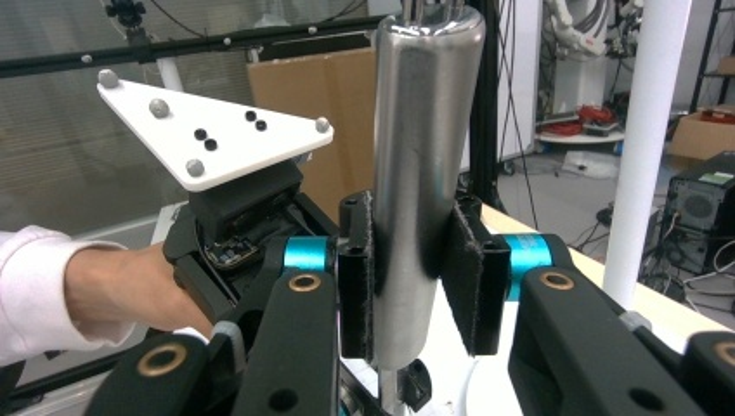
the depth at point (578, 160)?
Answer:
~2.48 metres
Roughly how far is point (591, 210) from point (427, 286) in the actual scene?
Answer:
~2.25 metres
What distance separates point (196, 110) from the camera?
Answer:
~0.15 metres
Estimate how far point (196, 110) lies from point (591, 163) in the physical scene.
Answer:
~2.75 metres
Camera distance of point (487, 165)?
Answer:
~1.46 metres
